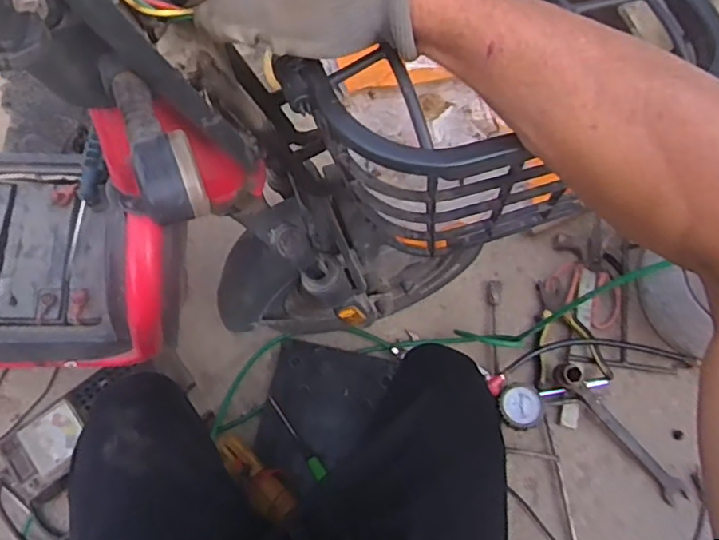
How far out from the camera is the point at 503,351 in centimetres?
99.0

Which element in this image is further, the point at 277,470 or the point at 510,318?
the point at 510,318

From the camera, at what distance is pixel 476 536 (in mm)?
947

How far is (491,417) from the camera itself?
3.239ft

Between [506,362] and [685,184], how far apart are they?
2.375 ft

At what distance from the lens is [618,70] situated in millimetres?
296

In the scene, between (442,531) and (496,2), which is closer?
(496,2)

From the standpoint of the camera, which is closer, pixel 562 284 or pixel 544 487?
pixel 544 487

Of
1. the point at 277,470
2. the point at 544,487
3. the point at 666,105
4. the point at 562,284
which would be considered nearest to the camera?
the point at 666,105

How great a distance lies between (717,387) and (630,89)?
15.3 centimetres

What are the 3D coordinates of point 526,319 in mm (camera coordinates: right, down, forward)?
(290, 86, 1055)

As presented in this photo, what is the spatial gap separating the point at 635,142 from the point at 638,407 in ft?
2.865

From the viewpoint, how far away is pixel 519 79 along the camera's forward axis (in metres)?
0.305

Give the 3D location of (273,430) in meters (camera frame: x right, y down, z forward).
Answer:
(-0.125, 0.232, 0.871)

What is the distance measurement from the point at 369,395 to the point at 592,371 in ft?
1.242

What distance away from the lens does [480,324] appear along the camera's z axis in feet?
3.528

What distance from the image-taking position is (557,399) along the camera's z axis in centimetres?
100.0

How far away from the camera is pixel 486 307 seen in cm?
106.7

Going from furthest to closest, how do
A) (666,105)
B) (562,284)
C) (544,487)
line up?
(562,284)
(544,487)
(666,105)

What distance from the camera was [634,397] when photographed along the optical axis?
1047mm

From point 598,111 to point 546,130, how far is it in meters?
0.027

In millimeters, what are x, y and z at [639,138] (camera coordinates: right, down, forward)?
(137, -64, 297)

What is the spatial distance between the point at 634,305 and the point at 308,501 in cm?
64.3
